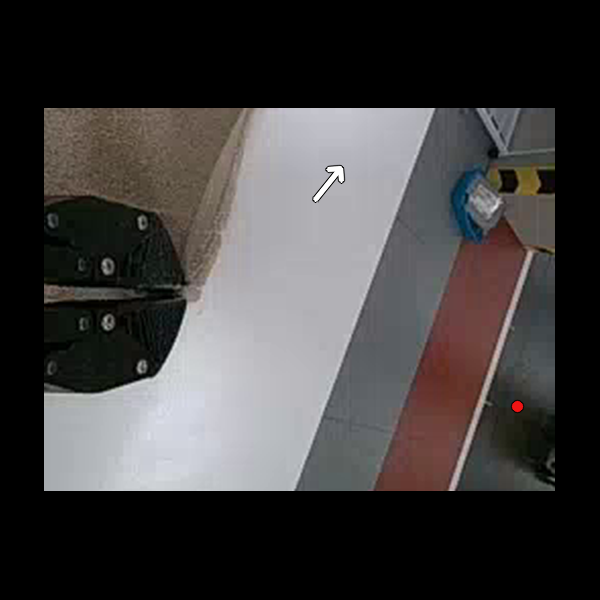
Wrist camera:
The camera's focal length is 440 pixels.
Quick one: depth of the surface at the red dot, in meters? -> 3.17
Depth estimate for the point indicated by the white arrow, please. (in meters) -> 0.36
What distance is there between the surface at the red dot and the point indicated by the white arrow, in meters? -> 3.35
